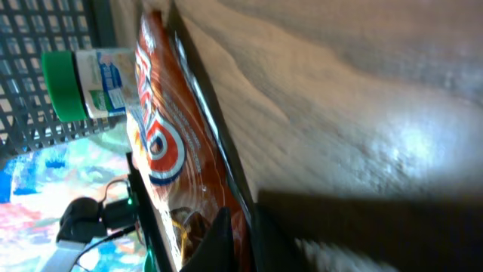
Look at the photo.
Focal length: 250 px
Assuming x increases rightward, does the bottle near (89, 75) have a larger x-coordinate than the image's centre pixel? no
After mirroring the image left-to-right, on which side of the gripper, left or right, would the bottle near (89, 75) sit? right
